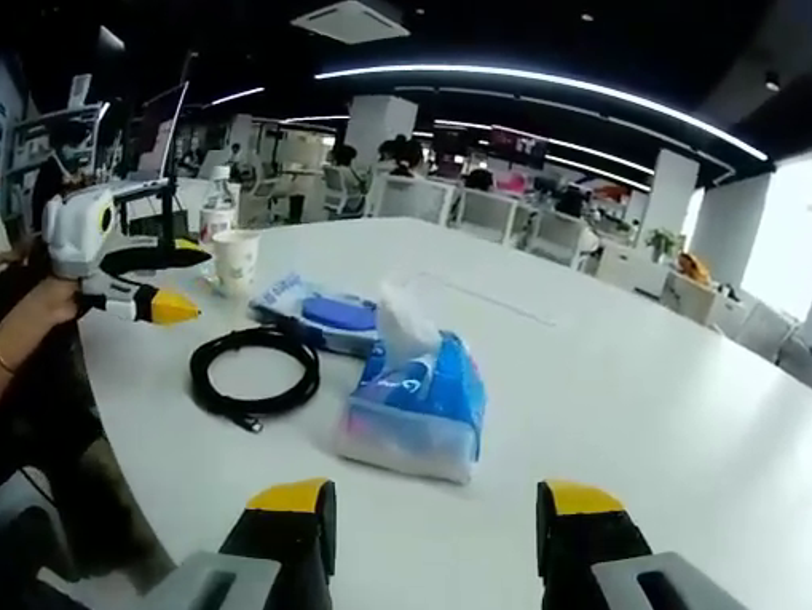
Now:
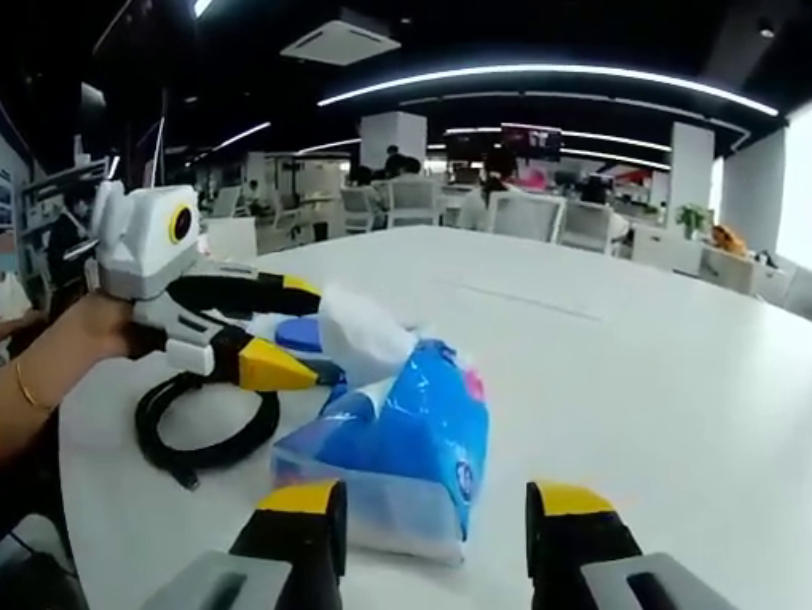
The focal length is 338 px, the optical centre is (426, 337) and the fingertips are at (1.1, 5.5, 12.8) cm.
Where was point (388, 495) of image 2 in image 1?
[431, 430]
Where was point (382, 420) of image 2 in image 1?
[433, 381]
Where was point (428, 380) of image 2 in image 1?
[460, 357]
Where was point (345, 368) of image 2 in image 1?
[386, 345]
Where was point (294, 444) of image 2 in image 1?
[364, 394]
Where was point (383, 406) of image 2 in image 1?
[433, 371]
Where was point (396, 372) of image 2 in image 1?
[434, 350]
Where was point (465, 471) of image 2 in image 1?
[478, 421]
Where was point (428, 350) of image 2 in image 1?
[453, 341]
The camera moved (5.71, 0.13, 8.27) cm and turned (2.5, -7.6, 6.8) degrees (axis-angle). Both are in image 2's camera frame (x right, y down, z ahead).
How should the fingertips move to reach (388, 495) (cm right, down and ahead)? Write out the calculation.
Match in image 1: (431, 430)
Lens distortion: small
With the camera's turn undone = (431, 430) rotated by (-2.5, 7.6, -6.8) degrees = (489, 443)
Disparity in x = 489 - 388 = 101 px
Pixels from centre = 489 - 426 = 63 px
Depth = (focal length * move right - pixels from centre * move ahead) / disparity = (338 * 5.71 - 63 * 8.27) / 101 = (1929.98 - 521.01) / 101 = 1408.97 / 101 = 14.0 cm
Right of the camera: about -1.7 cm
Down from the camera: about 7.1 cm
From the fingertips = (right, down, depth) - fingertips = (-1.7, 7.1, 14.0) - (1.1, 5.5, 12.8) = (-2.8, 1.6, 1.2) cm
Between the fingers? maybe
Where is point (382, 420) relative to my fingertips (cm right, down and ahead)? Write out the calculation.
Match in image 1: (433, 381)
Lens distortion: small
With the camera's turn undone = (433, 381) rotated by (-2.5, 7.6, -6.8) degrees = (485, 393)
Disparity in x = 485 - 382 = 103 px
Pixels from centre = 485 - 426 = 59 px
Depth = (focal length * move right - pixels from centre * move ahead) / disparity = (338 * 5.71 - 59 * 8.27) / 103 = (1929.98 - 487.93) / 103 = 1442.05 / 103 = 14.0 cm
Right of the camera: about -1.9 cm
Down from the camera: about 3.6 cm
From the fingertips = (right, down, depth) - fingertips = (-1.9, 3.6, 14.0) - (1.1, 5.5, 12.8) = (-3.0, -1.9, 1.2) cm
Between the fingers? no
